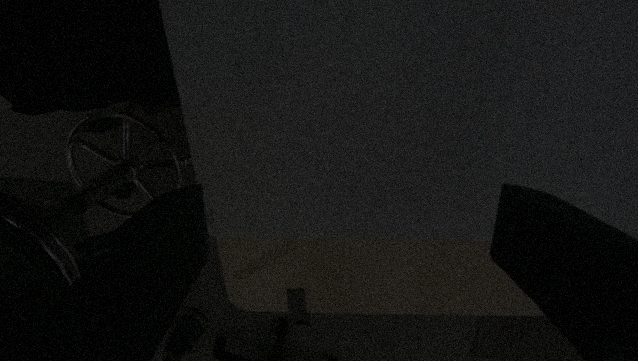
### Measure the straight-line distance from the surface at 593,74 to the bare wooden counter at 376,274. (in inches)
10.1

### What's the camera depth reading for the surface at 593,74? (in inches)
9.2

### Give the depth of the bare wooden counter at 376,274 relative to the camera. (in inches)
14.0

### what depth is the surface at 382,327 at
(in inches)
55.2

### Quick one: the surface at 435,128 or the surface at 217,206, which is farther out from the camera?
surface at 217,206

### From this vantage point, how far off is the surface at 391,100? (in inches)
9.8

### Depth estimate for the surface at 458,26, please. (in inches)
8.8

